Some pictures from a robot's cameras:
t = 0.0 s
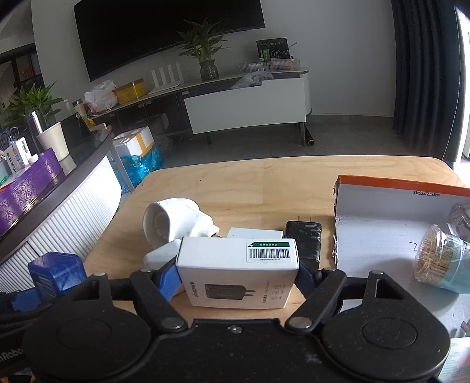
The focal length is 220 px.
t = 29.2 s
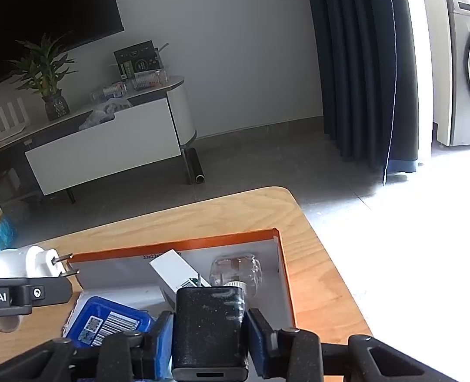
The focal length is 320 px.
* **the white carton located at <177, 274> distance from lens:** 23.9 cm
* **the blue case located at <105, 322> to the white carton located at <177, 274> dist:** 7.1 cm
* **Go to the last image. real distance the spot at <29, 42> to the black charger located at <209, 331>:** 157.5 cm
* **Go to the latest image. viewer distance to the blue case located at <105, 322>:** 18.2 cm
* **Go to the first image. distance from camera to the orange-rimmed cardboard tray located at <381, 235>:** 18.5 cm
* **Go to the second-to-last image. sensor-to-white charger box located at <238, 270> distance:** 11.1 cm
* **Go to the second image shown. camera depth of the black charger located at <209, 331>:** 11.2 cm
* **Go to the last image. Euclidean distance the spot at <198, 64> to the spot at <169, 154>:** 53.9 cm
